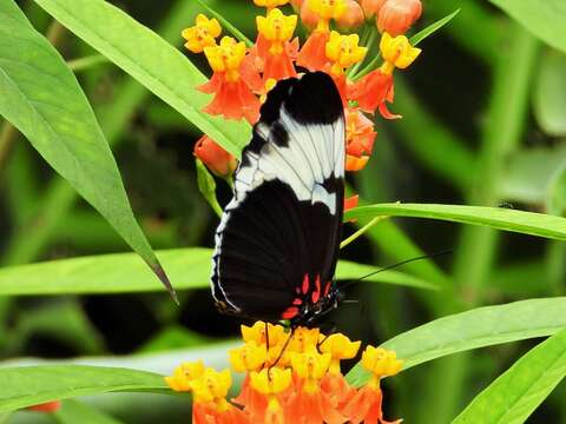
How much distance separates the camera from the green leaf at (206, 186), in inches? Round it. That's 13 in.
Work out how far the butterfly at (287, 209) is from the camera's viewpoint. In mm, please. Roughly 328 mm.
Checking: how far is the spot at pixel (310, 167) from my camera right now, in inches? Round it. 13 in or so.
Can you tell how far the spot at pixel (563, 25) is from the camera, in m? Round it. I'd say 0.34 m.
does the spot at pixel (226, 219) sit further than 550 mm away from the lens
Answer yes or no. No
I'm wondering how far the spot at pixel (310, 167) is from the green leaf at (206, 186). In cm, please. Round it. Straight line: 2 cm.
